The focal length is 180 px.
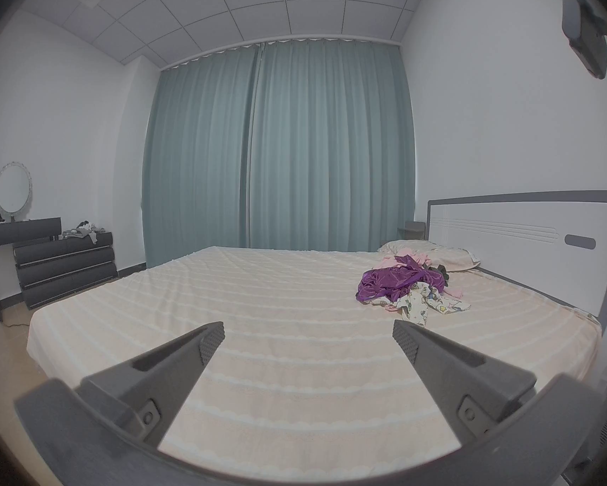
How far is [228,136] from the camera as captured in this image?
5.568 feet

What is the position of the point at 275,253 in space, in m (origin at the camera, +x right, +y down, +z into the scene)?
(-0.213, 0.080, 1.397)

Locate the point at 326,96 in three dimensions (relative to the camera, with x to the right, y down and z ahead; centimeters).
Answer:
(23.6, -153.0, 156.8)

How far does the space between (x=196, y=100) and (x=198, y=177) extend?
39.67 inches

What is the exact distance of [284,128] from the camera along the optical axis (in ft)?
5.42

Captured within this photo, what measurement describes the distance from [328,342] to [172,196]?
2.28 metres

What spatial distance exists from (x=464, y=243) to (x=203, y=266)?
5.452 feet

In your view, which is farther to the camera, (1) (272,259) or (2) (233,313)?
(1) (272,259)

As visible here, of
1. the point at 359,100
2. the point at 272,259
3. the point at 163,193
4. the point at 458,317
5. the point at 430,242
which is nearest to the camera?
the point at 458,317

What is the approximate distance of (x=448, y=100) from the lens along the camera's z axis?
947mm

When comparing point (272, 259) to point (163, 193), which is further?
point (163, 193)

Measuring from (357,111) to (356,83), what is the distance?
0.37 m

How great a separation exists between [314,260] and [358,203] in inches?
33.63

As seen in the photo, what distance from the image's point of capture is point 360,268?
1011 mm

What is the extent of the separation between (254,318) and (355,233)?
1447 millimetres

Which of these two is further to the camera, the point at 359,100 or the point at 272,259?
the point at 359,100

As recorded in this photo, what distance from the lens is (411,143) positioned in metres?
1.59

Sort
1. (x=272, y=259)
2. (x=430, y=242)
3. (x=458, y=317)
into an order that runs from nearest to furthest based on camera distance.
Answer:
(x=458, y=317), (x=272, y=259), (x=430, y=242)

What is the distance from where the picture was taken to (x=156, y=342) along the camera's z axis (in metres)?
0.34

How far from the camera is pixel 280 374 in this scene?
1.060 ft

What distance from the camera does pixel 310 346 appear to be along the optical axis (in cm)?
41.1

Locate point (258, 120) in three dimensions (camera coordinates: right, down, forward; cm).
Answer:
(-47.9, -127.3, 165.3)

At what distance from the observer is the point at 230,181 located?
1769 mm
